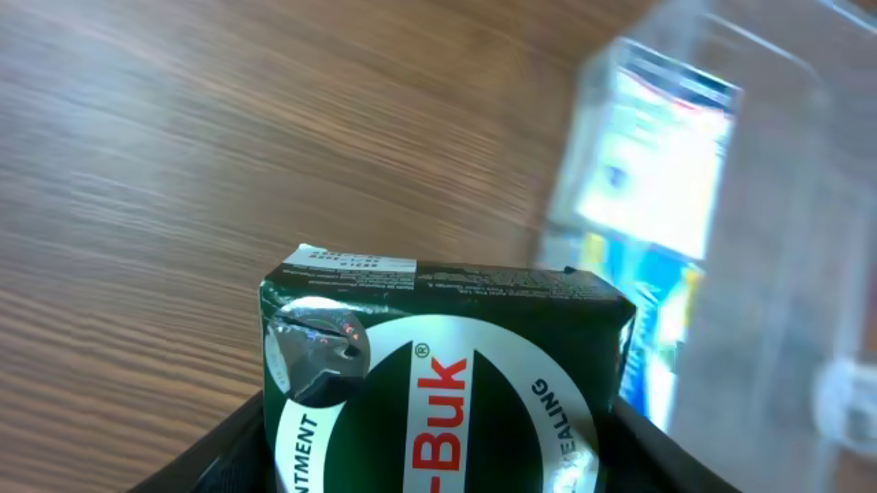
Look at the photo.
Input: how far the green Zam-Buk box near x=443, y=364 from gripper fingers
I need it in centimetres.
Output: about 2.9 cm
